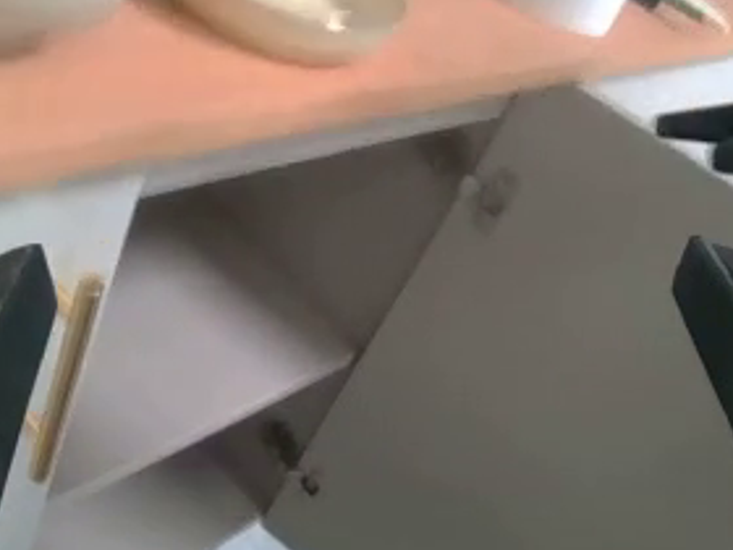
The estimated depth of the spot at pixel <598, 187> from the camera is 65.6 centimetres.
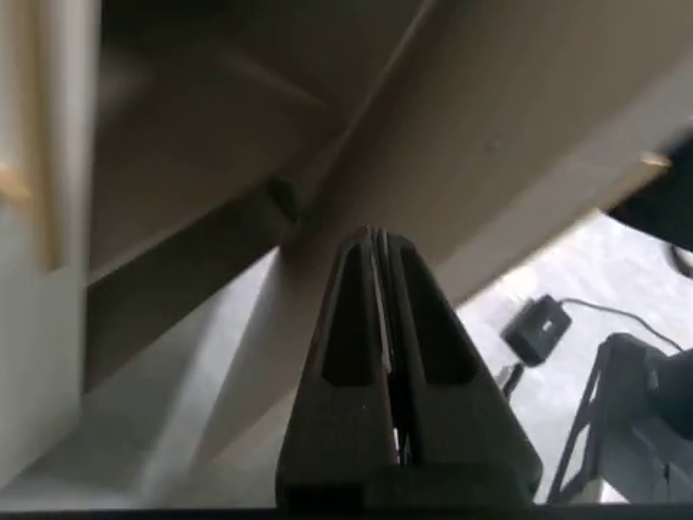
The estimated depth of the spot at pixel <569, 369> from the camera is 113.6 centimetres.
